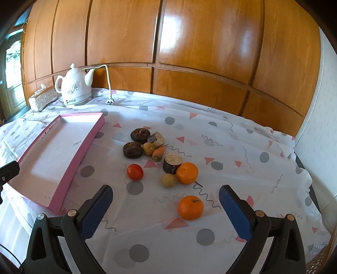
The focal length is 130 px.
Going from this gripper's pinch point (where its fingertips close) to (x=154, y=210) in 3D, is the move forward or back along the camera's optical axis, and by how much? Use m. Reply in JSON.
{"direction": "forward", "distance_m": 0.062}

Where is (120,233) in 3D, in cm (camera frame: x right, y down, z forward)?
(-6.7, 12.7, 15.0)

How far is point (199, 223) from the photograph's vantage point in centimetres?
17.9

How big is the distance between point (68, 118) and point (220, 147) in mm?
495

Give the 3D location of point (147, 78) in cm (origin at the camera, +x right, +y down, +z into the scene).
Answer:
(-7.7, -28.9, 48.9)

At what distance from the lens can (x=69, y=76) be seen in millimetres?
383

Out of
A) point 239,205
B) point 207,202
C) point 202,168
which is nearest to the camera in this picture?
point 239,205

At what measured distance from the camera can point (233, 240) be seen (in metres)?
0.153

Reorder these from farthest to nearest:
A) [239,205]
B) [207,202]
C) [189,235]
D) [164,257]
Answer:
[207,202] > [189,235] > [164,257] > [239,205]

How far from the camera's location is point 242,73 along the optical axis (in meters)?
0.378

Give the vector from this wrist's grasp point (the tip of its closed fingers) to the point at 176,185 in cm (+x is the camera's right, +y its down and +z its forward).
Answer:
(1.8, 3.6, 10.8)

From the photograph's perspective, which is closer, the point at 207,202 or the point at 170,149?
the point at 207,202

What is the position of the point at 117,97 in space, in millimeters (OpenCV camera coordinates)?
(-217, -220, 522)

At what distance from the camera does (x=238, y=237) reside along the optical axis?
0.156 m

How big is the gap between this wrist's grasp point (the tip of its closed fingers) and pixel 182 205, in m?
0.078

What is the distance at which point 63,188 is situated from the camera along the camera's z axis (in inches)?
6.47

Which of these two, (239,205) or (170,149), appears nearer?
(239,205)

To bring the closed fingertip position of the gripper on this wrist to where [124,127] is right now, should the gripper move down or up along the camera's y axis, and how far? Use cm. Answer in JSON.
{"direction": "up", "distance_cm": 9.2}

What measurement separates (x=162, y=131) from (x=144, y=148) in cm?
10.8

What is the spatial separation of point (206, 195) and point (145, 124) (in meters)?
0.264

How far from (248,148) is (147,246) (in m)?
0.347

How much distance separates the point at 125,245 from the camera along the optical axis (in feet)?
0.452

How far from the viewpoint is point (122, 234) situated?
5.94 inches

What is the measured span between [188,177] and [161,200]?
6.2 cm

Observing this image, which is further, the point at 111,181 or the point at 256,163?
the point at 256,163

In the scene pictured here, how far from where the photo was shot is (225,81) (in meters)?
0.421

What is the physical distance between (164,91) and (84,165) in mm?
422
